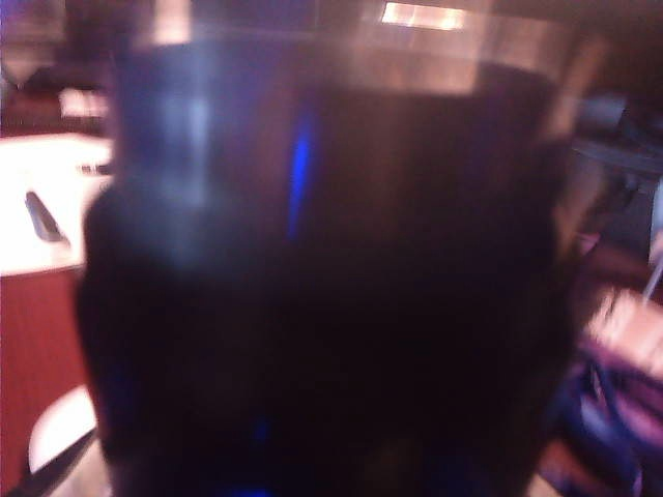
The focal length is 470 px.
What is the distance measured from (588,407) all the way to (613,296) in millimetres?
146

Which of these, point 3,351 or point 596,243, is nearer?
point 3,351

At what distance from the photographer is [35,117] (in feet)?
2.155

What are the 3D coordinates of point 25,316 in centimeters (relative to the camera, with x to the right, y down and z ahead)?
(-19.8, 4.4, 30.0)

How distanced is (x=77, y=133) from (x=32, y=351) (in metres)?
0.463

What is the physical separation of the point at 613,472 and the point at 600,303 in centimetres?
15.6

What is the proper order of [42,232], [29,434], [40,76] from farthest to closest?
[40,76]
[42,232]
[29,434]

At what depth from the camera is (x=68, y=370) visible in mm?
263

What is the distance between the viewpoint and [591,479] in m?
0.221

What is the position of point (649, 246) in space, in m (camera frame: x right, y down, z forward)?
(0.315, 0.000, 0.478)

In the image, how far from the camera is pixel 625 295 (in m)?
0.362

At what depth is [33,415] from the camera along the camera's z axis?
0.233 metres

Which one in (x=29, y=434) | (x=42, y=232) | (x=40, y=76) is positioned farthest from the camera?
(x=40, y=76)

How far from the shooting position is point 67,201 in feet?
1.407

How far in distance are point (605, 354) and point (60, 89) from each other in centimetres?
90.7

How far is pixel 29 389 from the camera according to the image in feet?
0.813

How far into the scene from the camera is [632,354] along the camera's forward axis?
29.7 centimetres

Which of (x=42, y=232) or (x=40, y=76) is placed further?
(x=40, y=76)

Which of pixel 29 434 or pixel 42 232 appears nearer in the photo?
pixel 29 434

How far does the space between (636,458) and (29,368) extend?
1.033 feet

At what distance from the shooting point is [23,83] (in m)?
0.796

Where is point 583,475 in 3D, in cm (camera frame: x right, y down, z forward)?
(11.6, 10.8, 22.2)

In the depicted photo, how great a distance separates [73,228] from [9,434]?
0.201m
